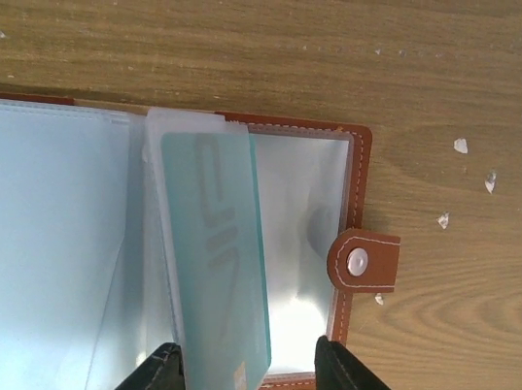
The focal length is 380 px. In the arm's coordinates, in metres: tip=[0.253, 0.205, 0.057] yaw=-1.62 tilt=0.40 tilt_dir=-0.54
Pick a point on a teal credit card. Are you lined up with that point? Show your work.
Teal credit card: pixel (211, 178)
Where the gripper would land: (239, 337)
Gap right in the image ≈ -0.008 m
Gap up in the image ≈ 0.048 m
Image right, in the arm's axes = (cos(yaw), sin(yaw)) = (cos(-1.62), sin(-1.62)) = (-0.049, -0.999)
Image up, in the arm's axes = (-sin(yaw), cos(yaw)) = (0.999, -0.049)
Move = gap right × image right + gap up × image up = -0.008 × (-0.049, -0.999) + 0.048 × (0.999, -0.049) = (0.048, 0.006) m
New position = tip + move = (0.253, 0.205) + (0.048, 0.006) = (0.301, 0.211) m
Length of the move = √(0.048² + 0.006²) = 0.048 m
Lined up (within 0.02 m)? 0.048 ≥ 0.02, so no
